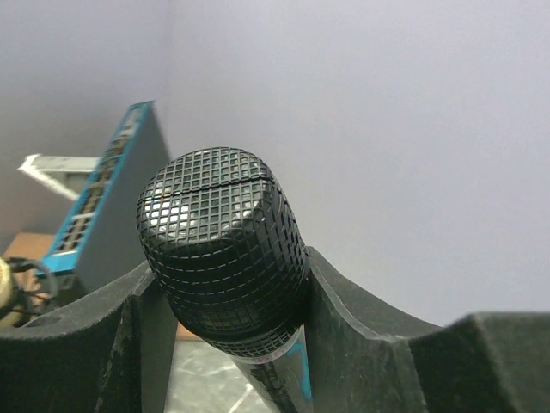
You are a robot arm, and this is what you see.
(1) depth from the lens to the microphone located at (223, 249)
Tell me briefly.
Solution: Roughly 3.4 in.
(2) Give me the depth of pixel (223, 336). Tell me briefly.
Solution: Roughly 4.1 in.
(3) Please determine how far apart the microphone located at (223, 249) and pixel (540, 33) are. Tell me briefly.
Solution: Around 22.6 in.
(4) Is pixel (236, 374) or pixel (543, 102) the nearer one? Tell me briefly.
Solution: Pixel (543, 102), it seems.
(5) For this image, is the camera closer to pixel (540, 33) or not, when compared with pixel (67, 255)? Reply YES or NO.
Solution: NO
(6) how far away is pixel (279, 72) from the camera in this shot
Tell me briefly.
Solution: 27.6 in, roughly.
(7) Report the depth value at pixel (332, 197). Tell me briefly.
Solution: Around 29.0 in.
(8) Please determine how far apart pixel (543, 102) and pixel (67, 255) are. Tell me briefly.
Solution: My estimate is 24.2 in.
